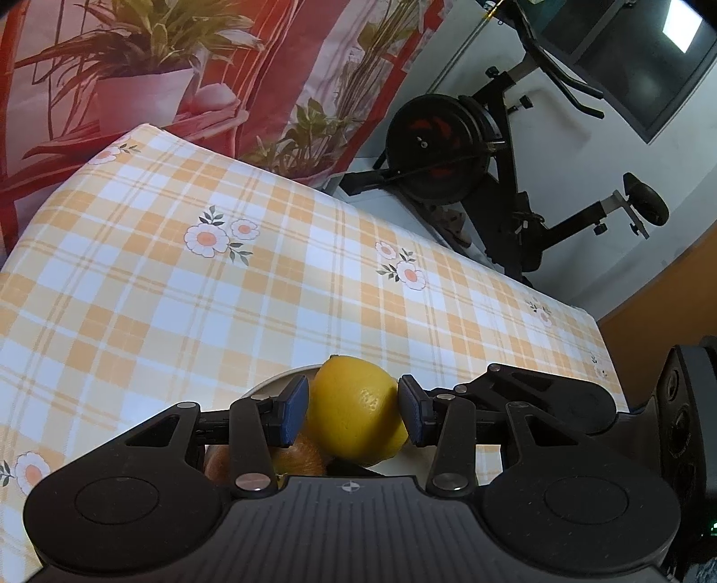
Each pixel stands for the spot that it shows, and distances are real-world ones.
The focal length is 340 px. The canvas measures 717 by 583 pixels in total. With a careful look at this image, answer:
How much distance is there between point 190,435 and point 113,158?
0.33 m

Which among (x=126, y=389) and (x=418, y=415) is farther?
(x=126, y=389)

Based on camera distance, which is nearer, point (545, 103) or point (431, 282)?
point (431, 282)

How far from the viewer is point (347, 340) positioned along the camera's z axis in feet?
0.90

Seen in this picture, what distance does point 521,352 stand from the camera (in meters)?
0.39

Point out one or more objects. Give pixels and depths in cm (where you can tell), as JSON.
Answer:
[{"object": "white plate", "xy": [274, 381]}, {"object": "table", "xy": [224, 291], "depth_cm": 24.5}, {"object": "exercise bike", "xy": [471, 147], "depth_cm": 111.1}, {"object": "yellow lemon", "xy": [356, 411], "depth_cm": 14.5}]

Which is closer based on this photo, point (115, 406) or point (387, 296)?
point (115, 406)

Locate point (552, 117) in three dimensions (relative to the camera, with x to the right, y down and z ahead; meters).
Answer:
(0.862, -0.797, 1.079)

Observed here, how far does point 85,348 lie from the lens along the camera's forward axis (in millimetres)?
166

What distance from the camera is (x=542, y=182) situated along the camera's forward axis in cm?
121.9

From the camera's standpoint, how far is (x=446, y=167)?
1.23 meters

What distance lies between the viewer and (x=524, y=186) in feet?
4.21

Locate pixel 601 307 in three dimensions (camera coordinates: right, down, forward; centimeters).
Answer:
(115.0, 1.8, 122.4)

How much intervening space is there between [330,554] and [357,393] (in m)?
0.11

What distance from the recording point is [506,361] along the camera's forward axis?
14.07 inches

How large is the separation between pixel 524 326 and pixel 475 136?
95.5 centimetres

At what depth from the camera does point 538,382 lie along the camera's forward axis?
17.3cm

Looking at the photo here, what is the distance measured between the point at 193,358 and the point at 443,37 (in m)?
1.54
